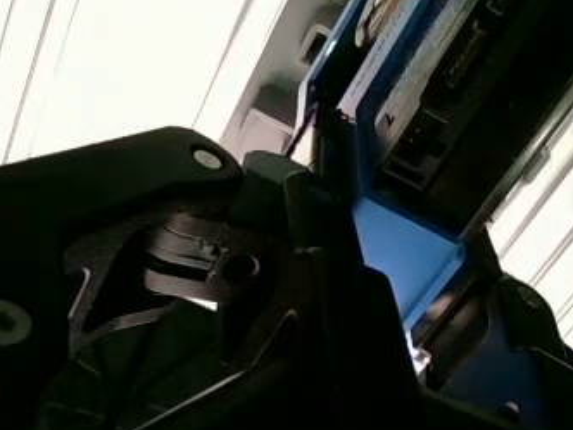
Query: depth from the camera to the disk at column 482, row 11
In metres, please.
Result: approx. 0.12 m
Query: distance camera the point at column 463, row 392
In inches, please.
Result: approx. 4 in
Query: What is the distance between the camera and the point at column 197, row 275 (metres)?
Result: approx. 0.11 m
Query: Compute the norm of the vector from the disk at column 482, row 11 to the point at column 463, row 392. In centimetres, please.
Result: approx. 7 cm
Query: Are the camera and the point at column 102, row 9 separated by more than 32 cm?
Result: yes
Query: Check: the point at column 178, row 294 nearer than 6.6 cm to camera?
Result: no
